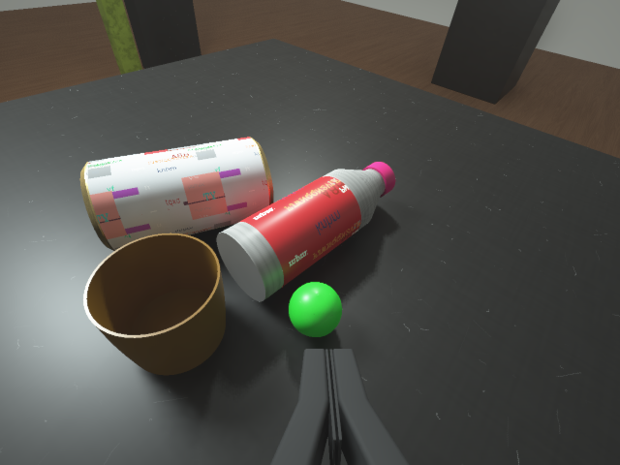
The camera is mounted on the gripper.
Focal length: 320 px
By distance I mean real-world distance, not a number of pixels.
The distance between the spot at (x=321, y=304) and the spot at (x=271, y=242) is 4.8cm.
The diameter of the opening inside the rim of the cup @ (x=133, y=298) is 6.3cm.
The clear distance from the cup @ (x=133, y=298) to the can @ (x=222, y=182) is 2.9cm.
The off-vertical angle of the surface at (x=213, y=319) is 3°.
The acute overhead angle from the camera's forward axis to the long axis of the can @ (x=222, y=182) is 62°.
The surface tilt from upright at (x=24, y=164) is 90°.
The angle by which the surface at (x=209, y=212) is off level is 86°.
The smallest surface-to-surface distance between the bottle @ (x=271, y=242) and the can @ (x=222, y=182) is 0.6cm.
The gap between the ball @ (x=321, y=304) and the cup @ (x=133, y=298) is 3.9cm.
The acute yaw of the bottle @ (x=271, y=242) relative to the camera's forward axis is 41°.
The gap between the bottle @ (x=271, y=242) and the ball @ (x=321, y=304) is 0.9cm.
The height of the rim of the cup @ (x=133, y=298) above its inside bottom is 5.2cm.
